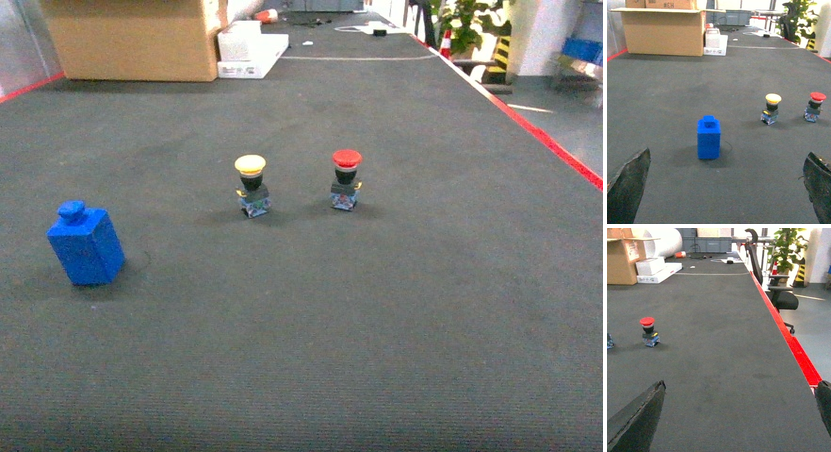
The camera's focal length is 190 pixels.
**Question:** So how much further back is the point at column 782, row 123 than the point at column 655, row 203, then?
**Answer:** By about 22.9 centimetres.

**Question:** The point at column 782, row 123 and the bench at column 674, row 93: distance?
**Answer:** My estimate is 38.0 centimetres.

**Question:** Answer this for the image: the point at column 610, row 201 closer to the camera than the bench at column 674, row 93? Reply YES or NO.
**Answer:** YES

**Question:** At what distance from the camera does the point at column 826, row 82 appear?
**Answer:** I'd estimate 85.8 centimetres.

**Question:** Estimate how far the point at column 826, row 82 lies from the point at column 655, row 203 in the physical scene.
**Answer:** Just about 85.3 centimetres.

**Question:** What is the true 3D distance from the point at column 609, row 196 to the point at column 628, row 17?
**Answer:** I'd say 120.1 centimetres.

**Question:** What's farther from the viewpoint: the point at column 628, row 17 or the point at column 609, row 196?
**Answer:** The point at column 628, row 17, I'd say.

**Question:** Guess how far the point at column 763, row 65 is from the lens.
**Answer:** Somewhere near 105.0 centimetres.

